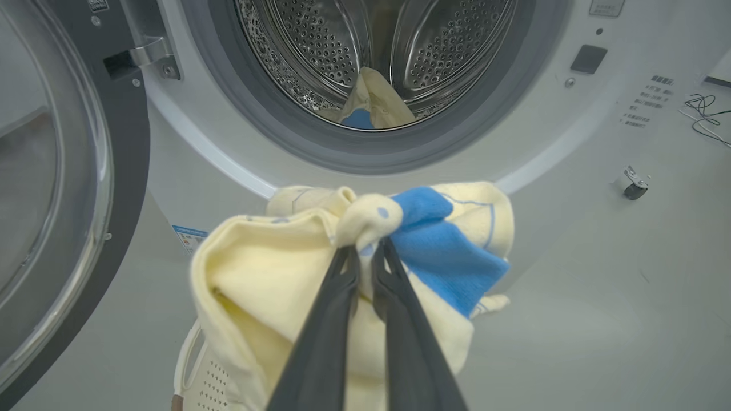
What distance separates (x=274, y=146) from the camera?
349mm

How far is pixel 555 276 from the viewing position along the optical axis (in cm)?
64.5

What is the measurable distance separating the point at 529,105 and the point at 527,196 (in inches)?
4.31

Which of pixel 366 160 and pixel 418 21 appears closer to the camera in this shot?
pixel 366 160

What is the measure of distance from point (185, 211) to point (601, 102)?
0.548 metres

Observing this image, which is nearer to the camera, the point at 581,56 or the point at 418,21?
the point at 581,56

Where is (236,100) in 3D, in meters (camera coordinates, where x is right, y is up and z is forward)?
(-0.143, 0.110, 0.305)

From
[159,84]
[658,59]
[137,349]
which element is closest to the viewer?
[658,59]

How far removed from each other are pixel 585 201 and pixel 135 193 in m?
0.504

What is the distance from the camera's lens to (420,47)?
1.823 feet

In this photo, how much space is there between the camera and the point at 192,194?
1.321ft

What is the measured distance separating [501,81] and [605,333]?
61.5cm

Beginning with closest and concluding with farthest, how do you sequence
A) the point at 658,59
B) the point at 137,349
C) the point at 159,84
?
the point at 658,59 < the point at 159,84 < the point at 137,349

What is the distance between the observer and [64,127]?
17.9 centimetres

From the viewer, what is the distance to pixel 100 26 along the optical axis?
0.674ft

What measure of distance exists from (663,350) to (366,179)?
2.413ft

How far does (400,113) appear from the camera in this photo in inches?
20.20

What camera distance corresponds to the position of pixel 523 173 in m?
0.315

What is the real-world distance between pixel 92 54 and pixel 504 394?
2.263 ft

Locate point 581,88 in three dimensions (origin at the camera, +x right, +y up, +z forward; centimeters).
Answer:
(20.2, 10.4, 25.3)

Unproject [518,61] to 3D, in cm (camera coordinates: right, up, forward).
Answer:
(13.7, 12.4, 24.5)

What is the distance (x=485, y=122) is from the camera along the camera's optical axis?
0.290m

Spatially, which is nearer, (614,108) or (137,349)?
(614,108)
